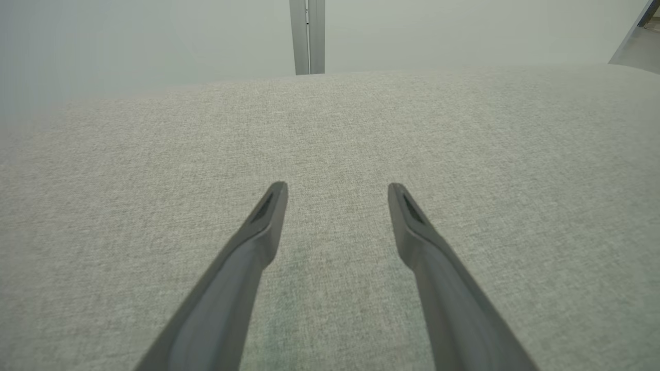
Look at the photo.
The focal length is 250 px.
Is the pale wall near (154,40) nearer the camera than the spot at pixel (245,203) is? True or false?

False

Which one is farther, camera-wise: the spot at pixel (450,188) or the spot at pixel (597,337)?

The spot at pixel (450,188)

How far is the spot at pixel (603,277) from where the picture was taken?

Approximately 12.0 centimeters

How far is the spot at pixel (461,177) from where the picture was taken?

Approximately 16.8 centimeters

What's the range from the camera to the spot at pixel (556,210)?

Approximately 14.9 centimeters

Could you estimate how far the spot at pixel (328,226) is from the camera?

Approximately 14.0 centimeters

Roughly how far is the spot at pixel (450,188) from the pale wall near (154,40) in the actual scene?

Approximately 63.9 centimeters

